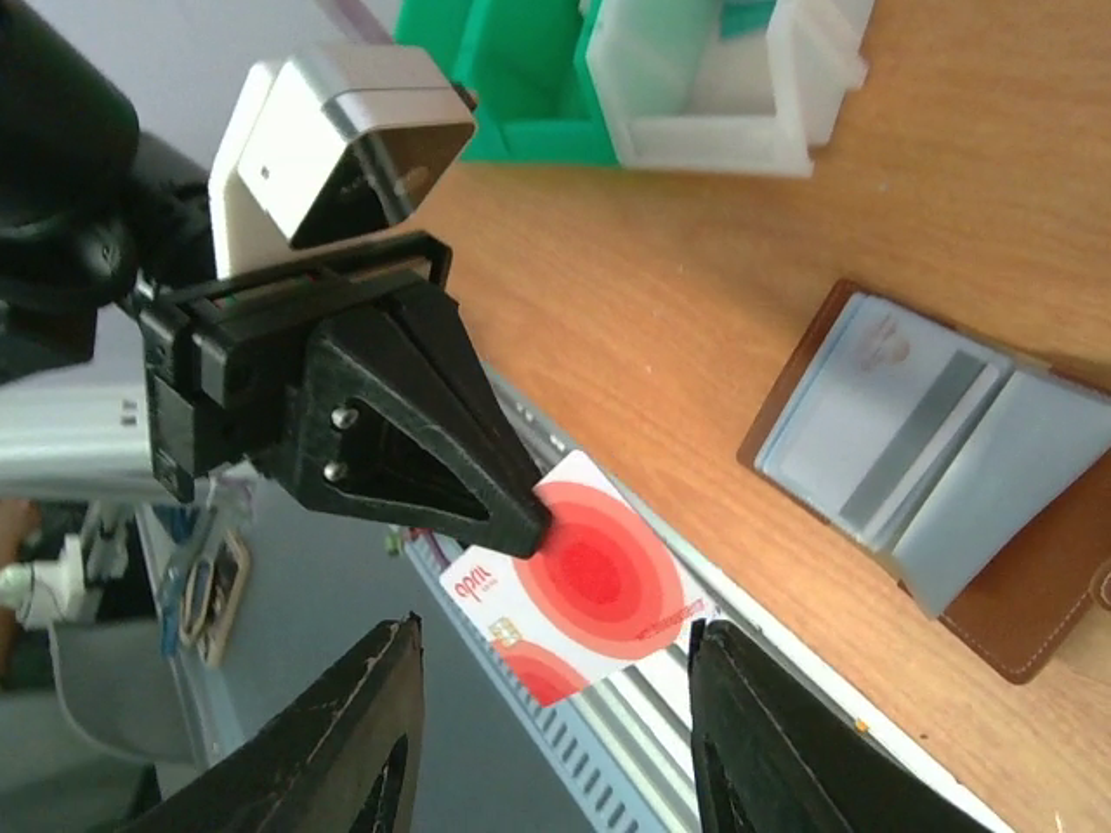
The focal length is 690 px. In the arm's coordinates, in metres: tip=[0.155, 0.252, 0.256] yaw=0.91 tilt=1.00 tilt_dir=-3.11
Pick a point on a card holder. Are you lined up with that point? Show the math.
Card holder: at (1047, 577)
Going straight down, the gripper lands at: (986, 612)
Gap right in the image ≈ 0.021 m
Gap up in the image ≈ 0.012 m
Image right, in the arm's axes = (cos(yaw), sin(yaw)) = (cos(0.91), sin(0.91)) = (0.614, 0.790)
Image up, in the arm's axes = (-sin(yaw), cos(yaw)) = (-0.790, 0.614)
Move = gap right * image right + gap up * image up = 0.021 * (0.614, 0.790) + 0.012 * (-0.790, 0.614) = (0.003, 0.024) m
Target = tip + move = (0.155, 0.252) + (0.003, 0.024) = (0.158, 0.276) m
Length of the move = sqrt(0.003^2 + 0.024^2) = 0.024 m
Lined up (within 0.02 m)? 0.024 >= 0.02, so no
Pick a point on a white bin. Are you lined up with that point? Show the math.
White bin: at (691, 99)
Going straight down, the gripper lands at: (986, 612)
Gap right in the image ≈ -0.117 m
Gap up in the image ≈ 0.292 m
Image right, in the arm's axes = (cos(yaw), sin(yaw)) = (cos(0.91), sin(0.91)) = (0.614, 0.790)
Image up, in the arm's axes = (-sin(yaw), cos(yaw)) = (-0.790, 0.614)
Move = gap right * image right + gap up * image up = -0.117 * (0.614, 0.790) + 0.292 * (-0.790, 0.614) = (-0.303, 0.087) m
Target = tip + move = (0.155, 0.252) + (-0.303, 0.087) = (-0.148, 0.339) m
Length of the move = sqrt((-0.303)^2 + 0.087^2) = 0.315 m
Lined up (within 0.02 m)? 0.315 >= 0.02, so no
